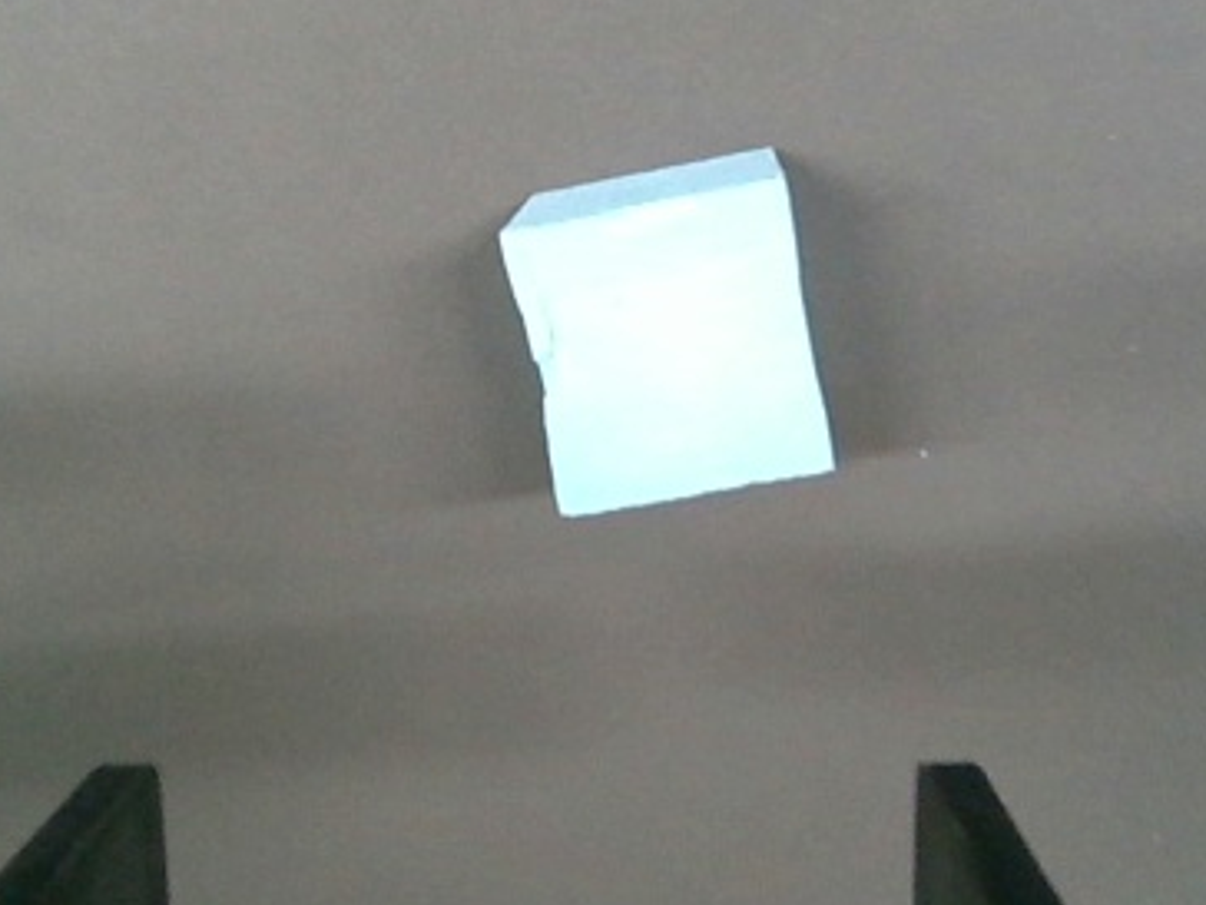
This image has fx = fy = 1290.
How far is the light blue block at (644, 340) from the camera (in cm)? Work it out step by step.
Physical size ≈ 5.5 cm
Opposite edges: (537, 362), (804, 308)
Apparent size = √((804 − 537)² + (362 − 308)²) = 272 px
Depth = focal length × physical size ÷ apparent size = 1290 × 5.5 ÷ 272 = 26.1 cm
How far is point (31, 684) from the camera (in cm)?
34.8
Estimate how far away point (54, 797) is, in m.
0.357
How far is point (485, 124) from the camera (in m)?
0.305
